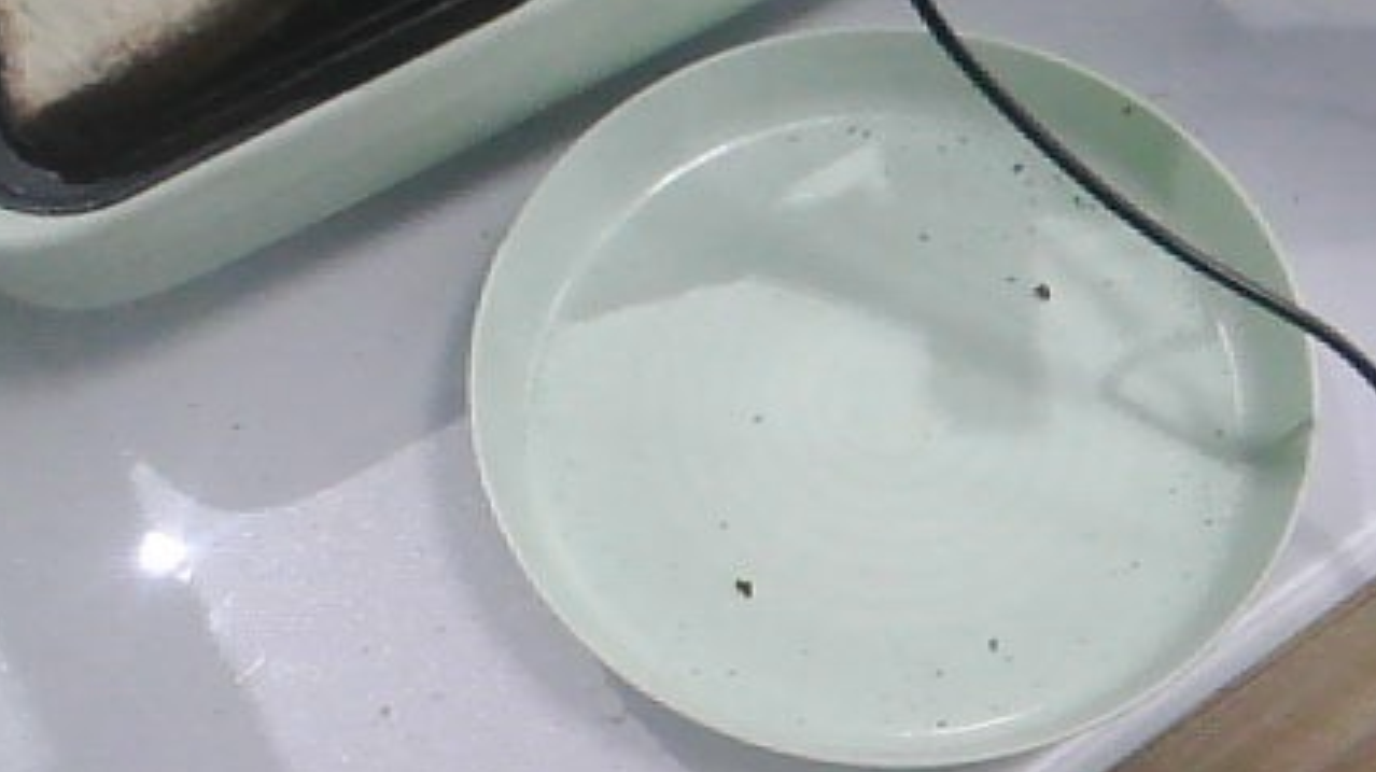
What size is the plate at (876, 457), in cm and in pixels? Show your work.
Physical size ≈ 18.0 cm
Edges: (549, 179), (1172, 678)
Size in pixels = √((1172 - 549)² + (678 - 179)²) = 798 px
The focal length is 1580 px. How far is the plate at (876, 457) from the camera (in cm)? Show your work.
Distance from the camera = focal length · physical size / size in pixels = 1580 · 18.0 / 798 = 35.6 cm
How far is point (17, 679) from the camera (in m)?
0.34
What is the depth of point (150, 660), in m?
0.34
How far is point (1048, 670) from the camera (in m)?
0.34
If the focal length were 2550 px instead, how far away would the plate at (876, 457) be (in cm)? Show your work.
Distance from the camera = focal length · physical size / size in pixels = 2550 · 18.0 / 798 = 57.5 cm
